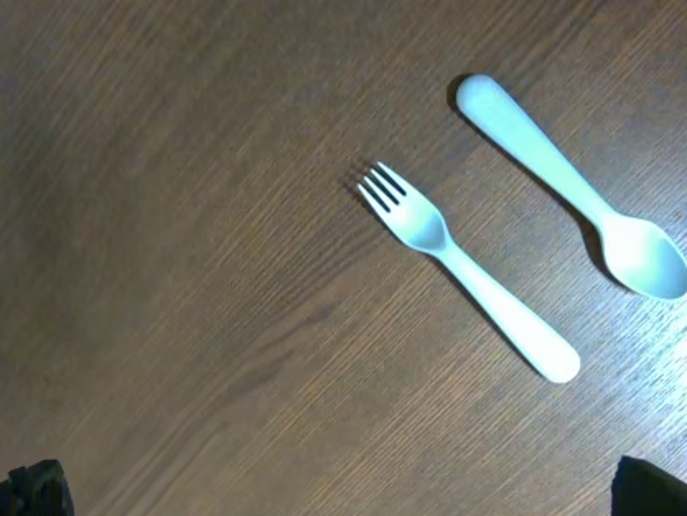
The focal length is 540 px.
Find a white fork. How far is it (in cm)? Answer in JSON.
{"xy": [404, 208], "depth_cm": 29.1}
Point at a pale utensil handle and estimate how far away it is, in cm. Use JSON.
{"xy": [542, 347], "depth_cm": 29.5}
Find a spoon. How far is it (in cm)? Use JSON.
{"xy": [646, 262], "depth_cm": 28.4}
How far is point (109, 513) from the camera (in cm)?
34.1
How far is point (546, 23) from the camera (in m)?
0.28
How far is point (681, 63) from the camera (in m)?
0.27
